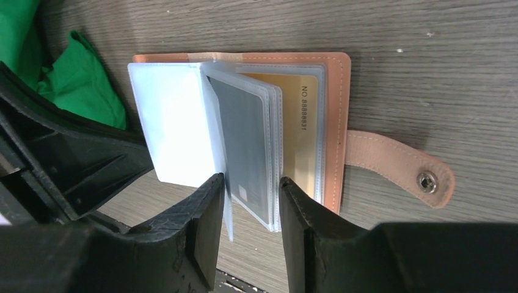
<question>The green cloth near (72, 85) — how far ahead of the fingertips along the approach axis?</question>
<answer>12.6 centimetres</answer>
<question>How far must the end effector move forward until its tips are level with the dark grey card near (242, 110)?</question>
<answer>2.1 centimetres</answer>
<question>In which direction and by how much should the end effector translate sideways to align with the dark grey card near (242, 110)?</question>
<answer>0.4 centimetres to the left</answer>
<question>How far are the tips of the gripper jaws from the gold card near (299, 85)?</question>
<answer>5.9 centimetres</answer>
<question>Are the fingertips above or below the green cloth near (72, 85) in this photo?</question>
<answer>Below</answer>
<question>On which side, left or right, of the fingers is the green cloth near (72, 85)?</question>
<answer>Left</answer>
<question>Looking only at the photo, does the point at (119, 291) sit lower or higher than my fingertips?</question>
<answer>Lower</answer>
